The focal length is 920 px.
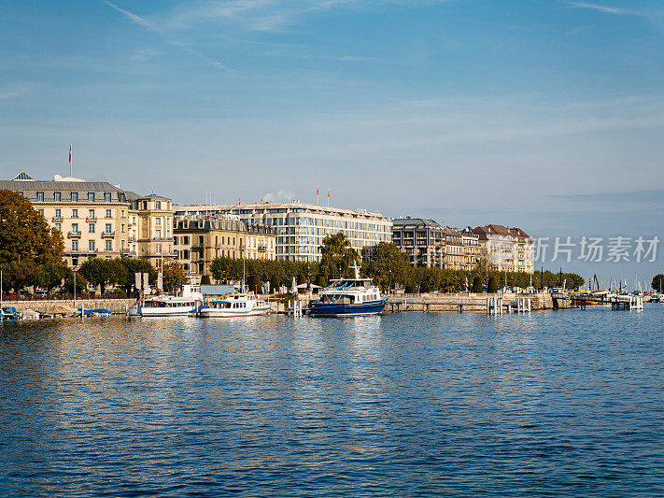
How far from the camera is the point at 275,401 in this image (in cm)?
4934

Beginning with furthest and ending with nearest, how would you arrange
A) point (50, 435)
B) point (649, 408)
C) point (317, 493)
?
point (649, 408), point (50, 435), point (317, 493)

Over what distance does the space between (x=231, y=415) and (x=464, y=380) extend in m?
19.8

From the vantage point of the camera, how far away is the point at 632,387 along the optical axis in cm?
5647

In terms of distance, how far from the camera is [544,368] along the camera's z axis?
221 feet

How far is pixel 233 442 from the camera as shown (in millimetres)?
38360

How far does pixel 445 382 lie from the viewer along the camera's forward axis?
58150mm

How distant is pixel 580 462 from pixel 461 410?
1191 centimetres

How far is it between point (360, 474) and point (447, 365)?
3608cm

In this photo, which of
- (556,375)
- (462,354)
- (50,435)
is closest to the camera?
(50,435)

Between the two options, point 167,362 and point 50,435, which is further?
point 167,362

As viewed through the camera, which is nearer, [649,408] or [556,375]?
[649,408]

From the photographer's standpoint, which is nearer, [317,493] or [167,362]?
[317,493]

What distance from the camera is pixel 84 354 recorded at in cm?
7408

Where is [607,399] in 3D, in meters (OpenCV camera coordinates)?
(15.10, 8.24, 50.74)

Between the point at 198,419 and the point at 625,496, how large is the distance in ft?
67.9

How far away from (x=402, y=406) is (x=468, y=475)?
14849 millimetres

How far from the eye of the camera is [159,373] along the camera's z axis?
2446 inches

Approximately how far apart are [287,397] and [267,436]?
11.2 meters

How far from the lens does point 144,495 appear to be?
3015 centimetres

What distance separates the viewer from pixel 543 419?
43901mm

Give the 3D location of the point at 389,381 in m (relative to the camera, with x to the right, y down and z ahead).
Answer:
(3.69, 8.47, 58.92)

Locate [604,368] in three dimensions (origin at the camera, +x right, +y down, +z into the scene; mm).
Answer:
(19931, 8742, 67674)
